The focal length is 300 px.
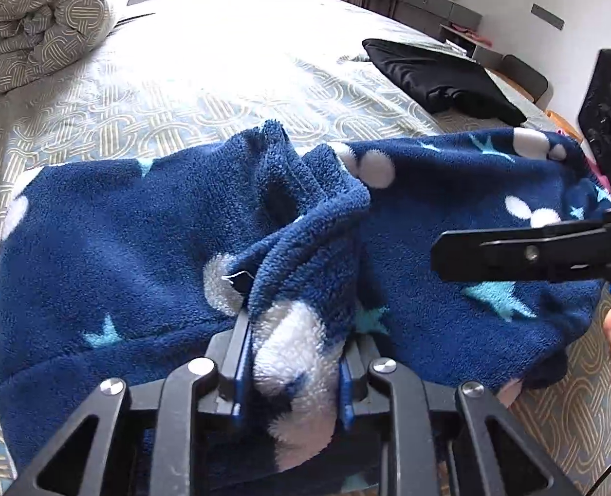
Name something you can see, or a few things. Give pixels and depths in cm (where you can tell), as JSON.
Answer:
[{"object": "rolled duvet", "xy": [9, 26]}, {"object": "folded black garment", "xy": [442, 75], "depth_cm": 41.5}, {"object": "bed", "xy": [218, 75], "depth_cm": 35.6}]

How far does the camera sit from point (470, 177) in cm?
22.8

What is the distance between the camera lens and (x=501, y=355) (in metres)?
0.137

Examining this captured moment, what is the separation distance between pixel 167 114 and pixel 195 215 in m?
0.213

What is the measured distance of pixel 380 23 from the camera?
746 mm

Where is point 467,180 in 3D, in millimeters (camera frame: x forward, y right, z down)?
(227, 140, -57)

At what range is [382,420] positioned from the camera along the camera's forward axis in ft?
0.222

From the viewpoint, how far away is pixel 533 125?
466 mm

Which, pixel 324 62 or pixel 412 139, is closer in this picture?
pixel 412 139

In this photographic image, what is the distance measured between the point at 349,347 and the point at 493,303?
126 millimetres

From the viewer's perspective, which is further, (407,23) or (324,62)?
(407,23)

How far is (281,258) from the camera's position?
0.107 m

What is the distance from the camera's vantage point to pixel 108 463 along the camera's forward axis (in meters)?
0.041

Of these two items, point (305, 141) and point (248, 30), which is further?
point (248, 30)

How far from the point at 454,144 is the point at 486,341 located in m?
0.200

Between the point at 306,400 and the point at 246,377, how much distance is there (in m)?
0.021

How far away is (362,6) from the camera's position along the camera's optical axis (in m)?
1.949

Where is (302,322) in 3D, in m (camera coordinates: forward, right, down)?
(0.097, -0.001, 0.025)
